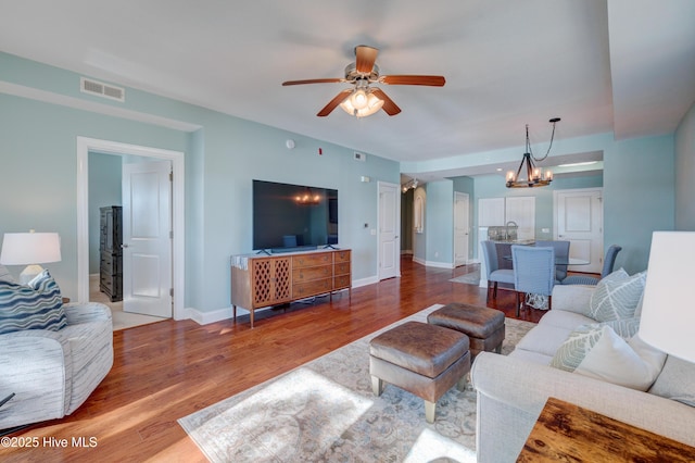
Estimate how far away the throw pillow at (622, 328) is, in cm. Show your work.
Endpoints: (601, 324), (639, 319)
Real size ≈ 22.2 cm
Size in pixels = √((639 - 601)² + (324 - 319)²) = 38 px
Focal length ≈ 310 px
Depth = focal length × real size / size in pixels = 310 × 22.2 / 38 = 181.1 cm
